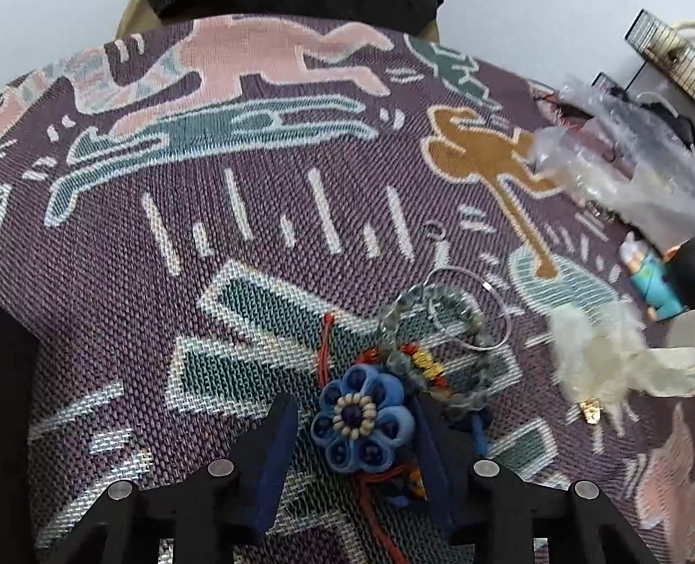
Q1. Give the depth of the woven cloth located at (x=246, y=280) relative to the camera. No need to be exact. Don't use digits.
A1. six inches

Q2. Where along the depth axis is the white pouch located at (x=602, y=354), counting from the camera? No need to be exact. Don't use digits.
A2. seven inches

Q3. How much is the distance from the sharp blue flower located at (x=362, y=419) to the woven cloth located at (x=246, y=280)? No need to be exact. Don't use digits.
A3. three inches

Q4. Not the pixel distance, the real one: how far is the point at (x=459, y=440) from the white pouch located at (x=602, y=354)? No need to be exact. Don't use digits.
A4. six inches

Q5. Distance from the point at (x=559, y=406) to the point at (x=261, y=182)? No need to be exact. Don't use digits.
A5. eight inches

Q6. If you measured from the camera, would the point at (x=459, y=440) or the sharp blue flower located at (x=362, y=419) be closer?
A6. the point at (x=459, y=440)

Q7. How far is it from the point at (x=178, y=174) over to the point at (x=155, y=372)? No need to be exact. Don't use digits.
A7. five inches

